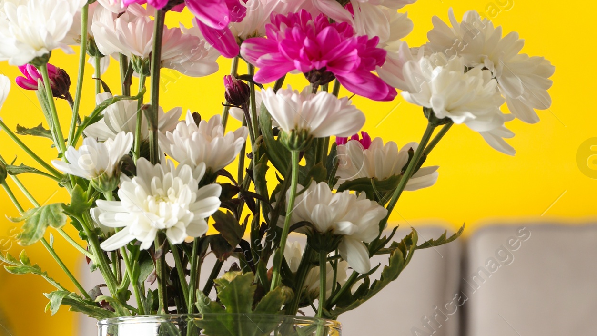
Operator: Along whichever side is longest, how long is the vase rim at (199, 318)?
Robot: 11.9 centimeters.
Operator: what is distance of the vase rim at (199, 318) to the camera
Robot: 81.5 centimeters.
Operator: The bouquet of chrysanthemum at (217, 188) — depth?
Robot: 79.2 centimeters.
